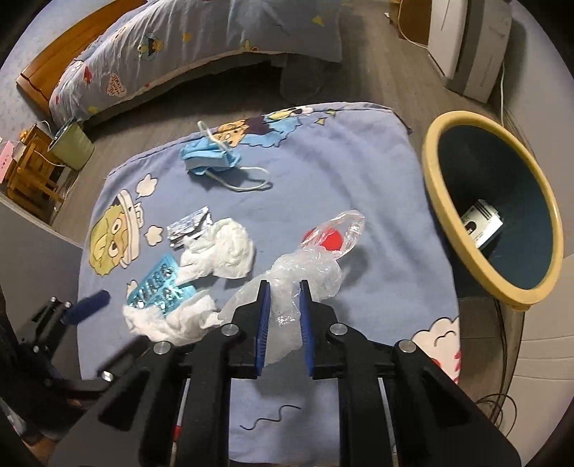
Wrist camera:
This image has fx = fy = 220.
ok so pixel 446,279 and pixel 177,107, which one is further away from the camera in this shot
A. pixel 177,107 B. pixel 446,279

A

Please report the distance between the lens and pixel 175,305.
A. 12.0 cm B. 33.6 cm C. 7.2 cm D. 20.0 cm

D

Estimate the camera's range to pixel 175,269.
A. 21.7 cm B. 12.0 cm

A

